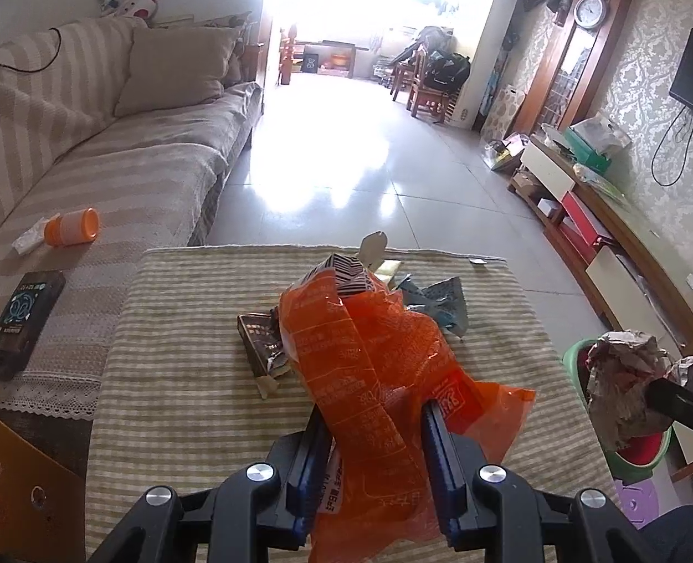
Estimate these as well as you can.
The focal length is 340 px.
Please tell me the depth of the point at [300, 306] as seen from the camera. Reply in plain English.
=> 10.8 centimetres, roughly.
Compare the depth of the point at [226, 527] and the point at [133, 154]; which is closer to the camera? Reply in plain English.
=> The point at [226, 527] sits closer.
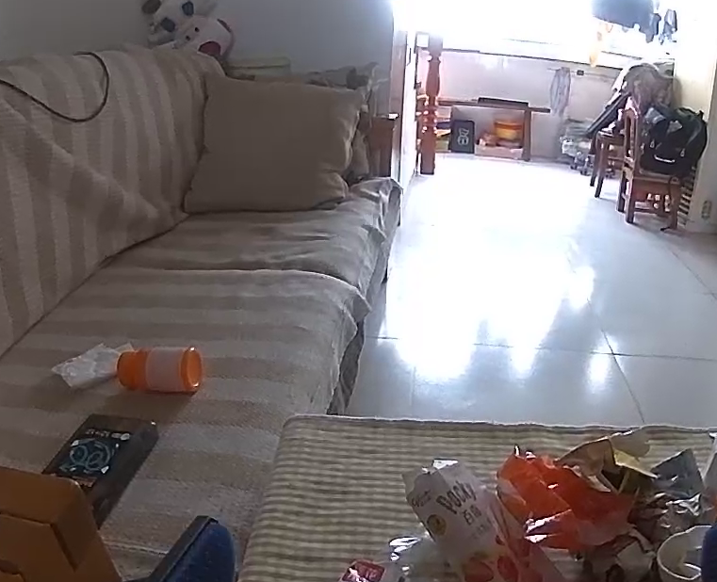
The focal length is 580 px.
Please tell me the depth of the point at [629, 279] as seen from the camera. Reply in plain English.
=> 218.7 centimetres, roughly.
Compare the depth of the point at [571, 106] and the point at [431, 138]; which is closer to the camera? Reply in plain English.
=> The point at [431, 138] sits closer.
